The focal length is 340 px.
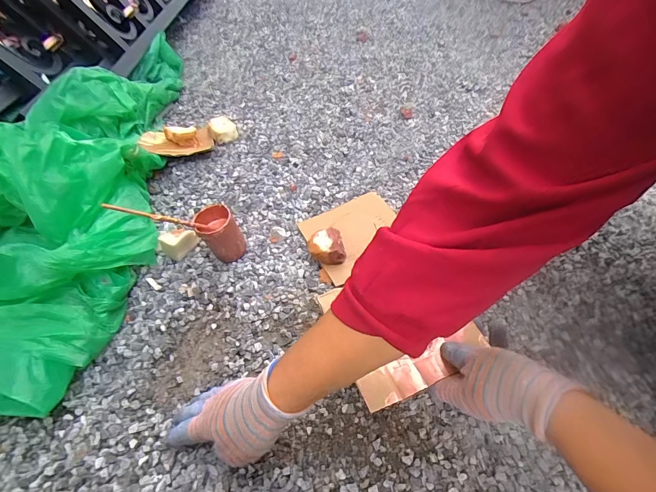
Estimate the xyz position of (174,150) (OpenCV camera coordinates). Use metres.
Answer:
(-0.305, -0.190, 0.685)

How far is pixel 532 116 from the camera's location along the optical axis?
192 mm

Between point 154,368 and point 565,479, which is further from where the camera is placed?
point 154,368

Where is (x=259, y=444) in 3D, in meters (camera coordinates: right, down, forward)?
(-0.060, 0.174, 0.301)

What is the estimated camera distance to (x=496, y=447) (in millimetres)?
374

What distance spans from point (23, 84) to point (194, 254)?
524 millimetres

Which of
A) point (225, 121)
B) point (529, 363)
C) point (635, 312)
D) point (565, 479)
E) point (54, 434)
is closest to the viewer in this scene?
point (529, 363)

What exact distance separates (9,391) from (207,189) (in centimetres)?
39.8

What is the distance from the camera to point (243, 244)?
21.06 inches

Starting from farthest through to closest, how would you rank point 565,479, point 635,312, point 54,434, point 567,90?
point 635,312 > point 54,434 > point 565,479 > point 567,90

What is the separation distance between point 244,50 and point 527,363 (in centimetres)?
106.3

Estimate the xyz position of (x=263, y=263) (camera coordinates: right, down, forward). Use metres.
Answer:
(-0.101, 0.028, 0.540)

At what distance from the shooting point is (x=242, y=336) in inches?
18.69

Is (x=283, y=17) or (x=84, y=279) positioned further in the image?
(x=283, y=17)

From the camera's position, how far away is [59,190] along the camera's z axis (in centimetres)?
47.4

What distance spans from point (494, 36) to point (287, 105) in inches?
27.24

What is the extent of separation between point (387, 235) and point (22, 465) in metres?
0.490

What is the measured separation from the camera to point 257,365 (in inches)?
17.78

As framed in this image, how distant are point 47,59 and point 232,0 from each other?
819mm

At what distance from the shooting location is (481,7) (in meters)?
1.207

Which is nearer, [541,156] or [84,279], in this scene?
[541,156]

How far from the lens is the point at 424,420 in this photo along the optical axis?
15.58 inches

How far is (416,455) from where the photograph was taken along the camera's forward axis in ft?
1.235
